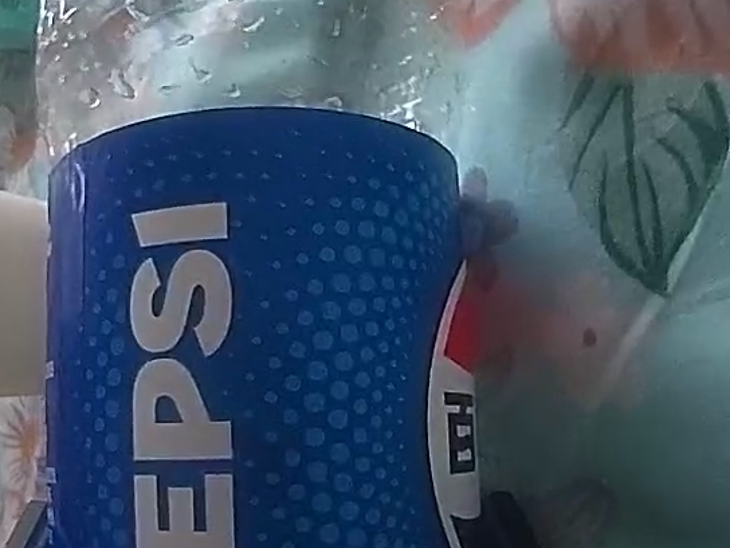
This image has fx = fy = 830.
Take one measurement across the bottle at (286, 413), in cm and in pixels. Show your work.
True size ≈ 5.3 cm
Edges: (47, 428), (471, 403)
Size in pixels = √((471 − 47)² + (428 − 403)²) = 425 px
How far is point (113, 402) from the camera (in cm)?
9.3
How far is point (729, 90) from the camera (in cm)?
9.4
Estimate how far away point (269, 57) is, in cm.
10.3
